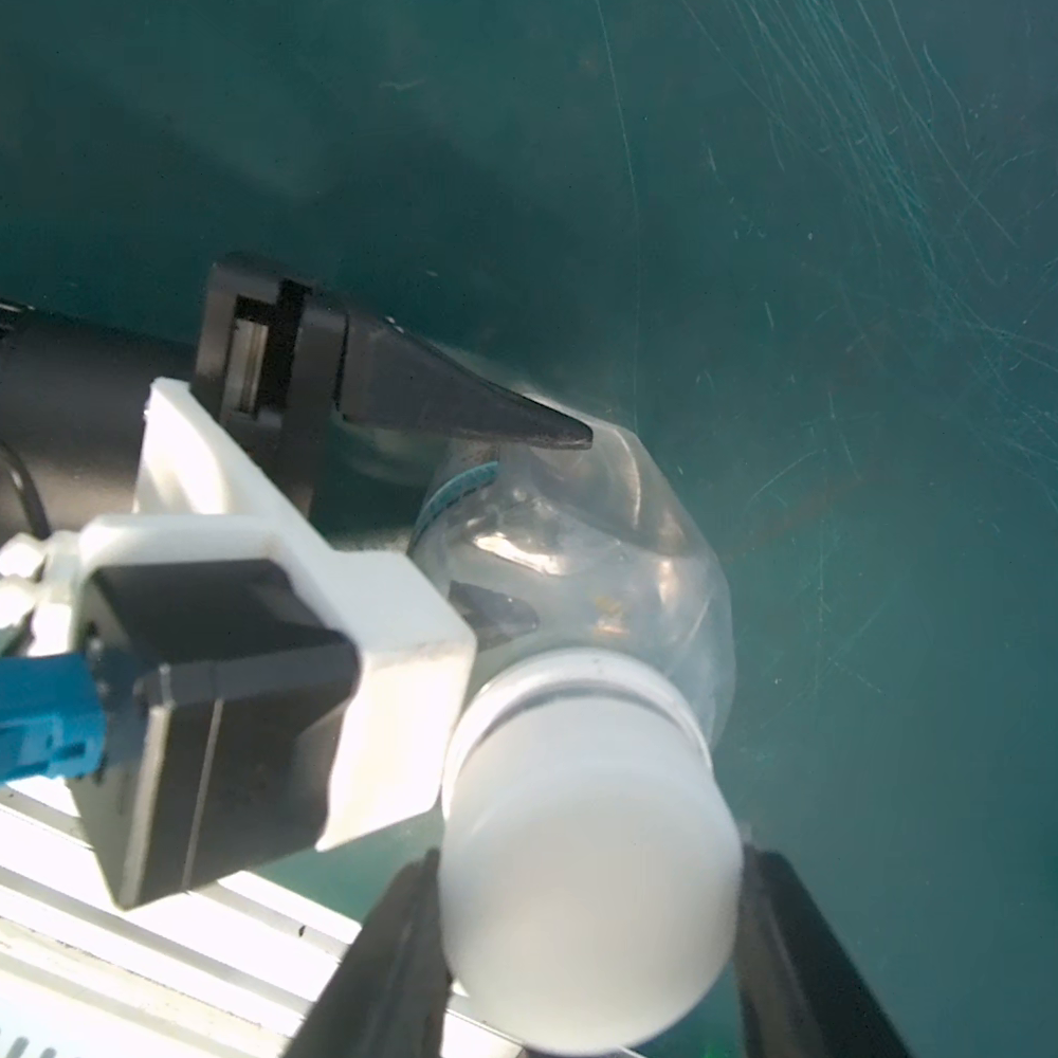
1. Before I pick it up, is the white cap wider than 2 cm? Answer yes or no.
Yes
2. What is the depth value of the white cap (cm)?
8.7
